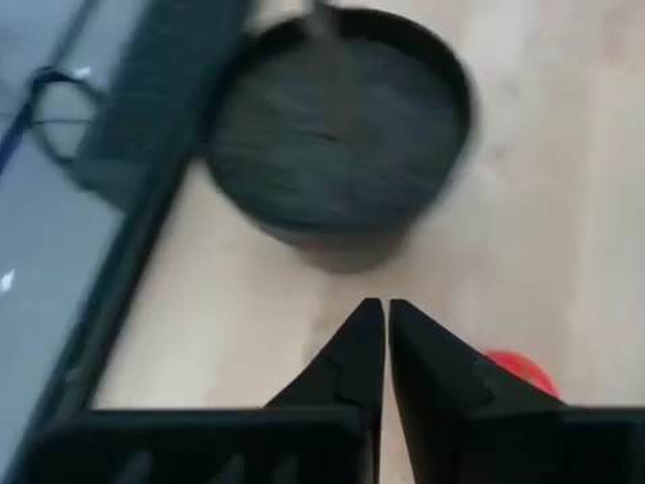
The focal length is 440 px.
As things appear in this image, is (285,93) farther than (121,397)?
No

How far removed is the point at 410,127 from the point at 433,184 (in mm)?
34

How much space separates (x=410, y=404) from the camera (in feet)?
0.276

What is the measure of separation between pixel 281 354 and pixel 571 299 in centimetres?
16.8

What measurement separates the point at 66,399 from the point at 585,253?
0.305m

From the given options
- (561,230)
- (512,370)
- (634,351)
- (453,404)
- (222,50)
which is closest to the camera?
(453,404)

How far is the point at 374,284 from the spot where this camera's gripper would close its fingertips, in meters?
0.148

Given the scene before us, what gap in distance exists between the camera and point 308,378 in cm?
6.7

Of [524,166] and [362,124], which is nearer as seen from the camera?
[362,124]

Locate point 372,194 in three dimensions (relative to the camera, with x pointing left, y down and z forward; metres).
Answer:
(-0.022, -0.020, 0.182)

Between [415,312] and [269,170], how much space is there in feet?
0.381

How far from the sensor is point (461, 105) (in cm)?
17.9

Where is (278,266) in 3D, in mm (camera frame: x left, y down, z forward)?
(26, 15, 268)

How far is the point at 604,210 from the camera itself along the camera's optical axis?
0.250 m

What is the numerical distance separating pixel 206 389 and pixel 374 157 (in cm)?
16.1

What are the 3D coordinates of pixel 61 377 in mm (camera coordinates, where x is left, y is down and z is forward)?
(146, 76, 250)

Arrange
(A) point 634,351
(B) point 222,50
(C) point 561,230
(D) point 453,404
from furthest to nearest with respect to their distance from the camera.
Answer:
(B) point 222,50 > (C) point 561,230 > (A) point 634,351 > (D) point 453,404

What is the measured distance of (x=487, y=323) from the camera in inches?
9.42

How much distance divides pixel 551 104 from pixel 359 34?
0.151 meters

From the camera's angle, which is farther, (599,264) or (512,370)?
(599,264)

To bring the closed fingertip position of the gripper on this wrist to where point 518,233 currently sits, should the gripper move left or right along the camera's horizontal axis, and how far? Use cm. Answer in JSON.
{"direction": "right", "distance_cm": 10.0}

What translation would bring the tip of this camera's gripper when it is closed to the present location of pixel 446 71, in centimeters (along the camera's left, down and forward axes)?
(-3.7, -9.4, 7.7)

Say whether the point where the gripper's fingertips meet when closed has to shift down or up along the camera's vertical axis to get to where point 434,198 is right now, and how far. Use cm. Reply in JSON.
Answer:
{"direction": "up", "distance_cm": 3.7}

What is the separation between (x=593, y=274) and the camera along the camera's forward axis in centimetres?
23.9

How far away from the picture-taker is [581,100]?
275mm

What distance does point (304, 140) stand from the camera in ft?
0.643

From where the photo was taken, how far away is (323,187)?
0.613 feet
